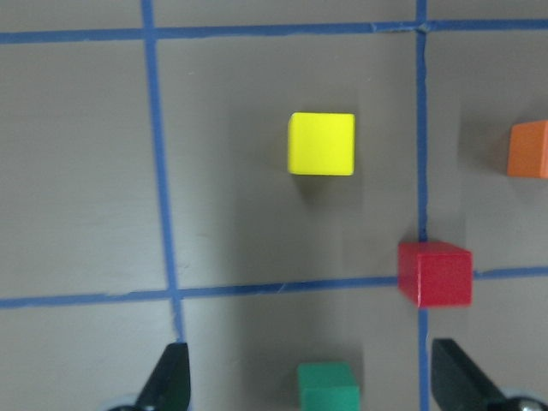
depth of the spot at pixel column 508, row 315 Around 0.406 m.
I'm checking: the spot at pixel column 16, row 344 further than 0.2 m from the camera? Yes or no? yes
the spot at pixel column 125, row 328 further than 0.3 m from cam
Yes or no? yes
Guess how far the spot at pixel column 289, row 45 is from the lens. Maybe 0.367 m.
